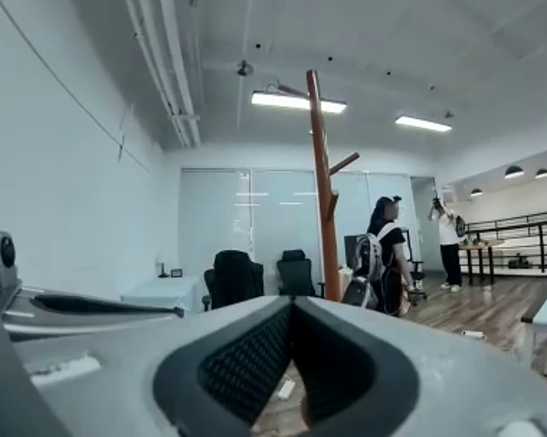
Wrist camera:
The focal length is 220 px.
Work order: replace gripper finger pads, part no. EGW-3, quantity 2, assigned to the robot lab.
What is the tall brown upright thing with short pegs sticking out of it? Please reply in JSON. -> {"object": "wooden coat stand"}
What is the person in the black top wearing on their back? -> A backpack
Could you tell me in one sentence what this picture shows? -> It shows a wide-angle view from a gripper in a bright office-like room, with a brown wooden stand in the middle, dark chairs behind it, and two people standing to the right.
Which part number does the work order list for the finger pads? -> EGW-3
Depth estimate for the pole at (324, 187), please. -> 50 centimetres
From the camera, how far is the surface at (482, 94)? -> 276 centimetres
